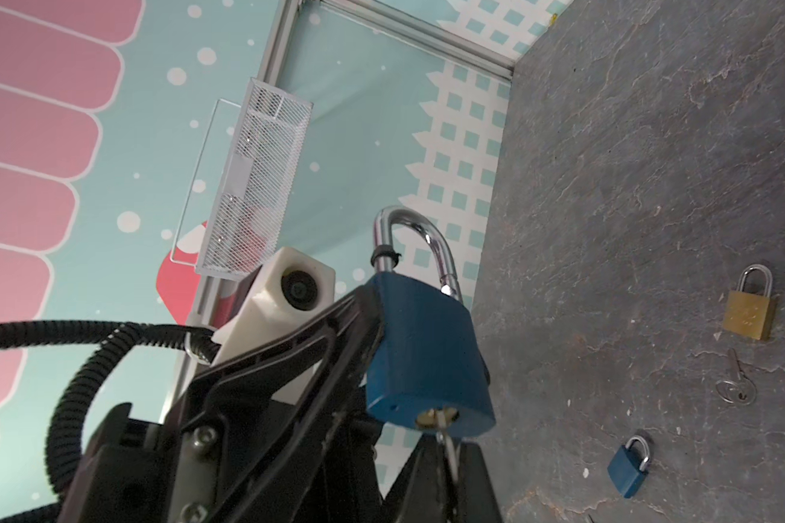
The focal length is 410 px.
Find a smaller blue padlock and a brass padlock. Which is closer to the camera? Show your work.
Smaller blue padlock: pixel (629, 465), depth ≈ 30.3 cm
Brass padlock: pixel (749, 312), depth ≈ 24.5 cm
Compare the depths: 24.5 < 30.3
Answer: brass padlock
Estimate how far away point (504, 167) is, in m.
0.700
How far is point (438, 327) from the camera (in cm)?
11.1
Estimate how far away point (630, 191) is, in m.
0.384
